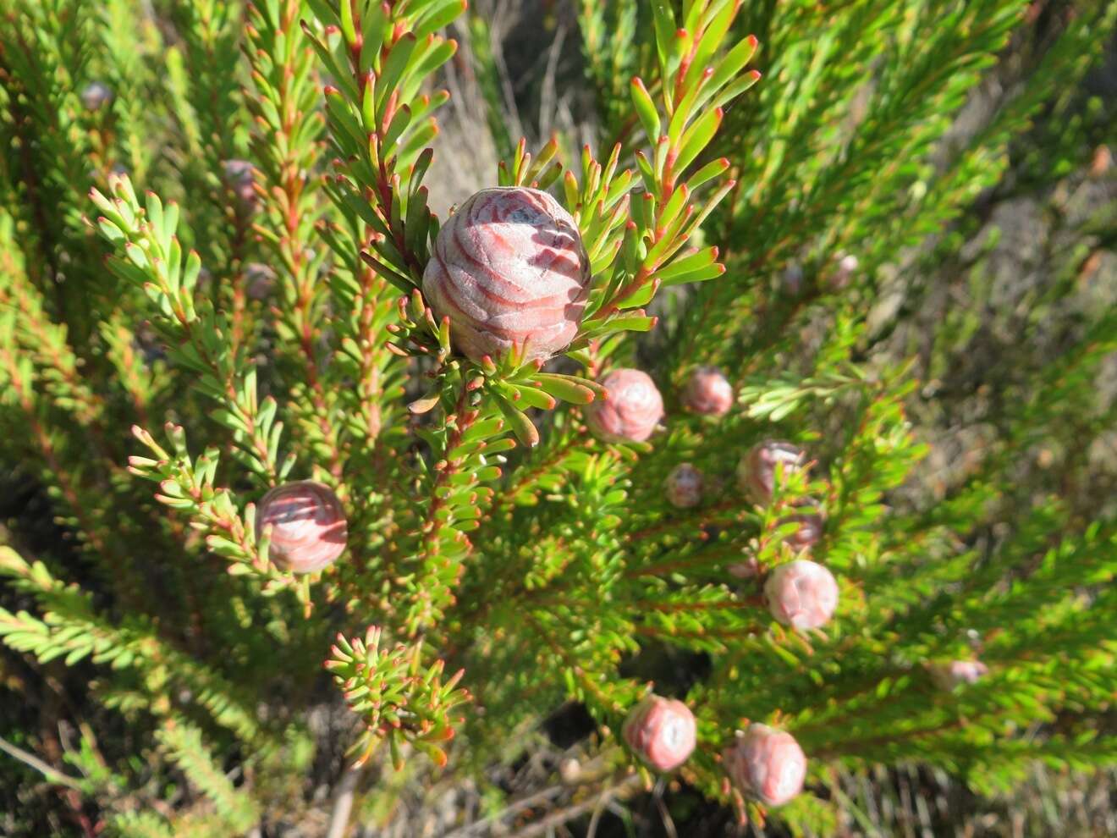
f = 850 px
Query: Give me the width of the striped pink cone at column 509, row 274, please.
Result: approx. 1.9 centimetres
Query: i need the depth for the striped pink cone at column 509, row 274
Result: approx. 9.8 centimetres
